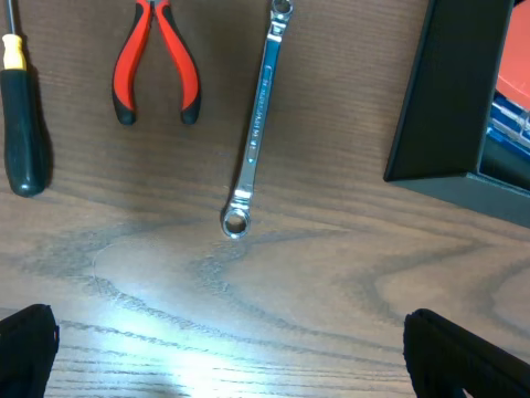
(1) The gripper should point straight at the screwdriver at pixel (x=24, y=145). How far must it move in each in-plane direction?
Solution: 121 mm to the left, 9 mm up.
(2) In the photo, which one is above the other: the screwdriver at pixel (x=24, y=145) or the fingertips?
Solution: The screwdriver at pixel (x=24, y=145).
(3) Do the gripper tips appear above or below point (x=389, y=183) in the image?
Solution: Below.
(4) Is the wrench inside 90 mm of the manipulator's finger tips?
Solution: Nope.
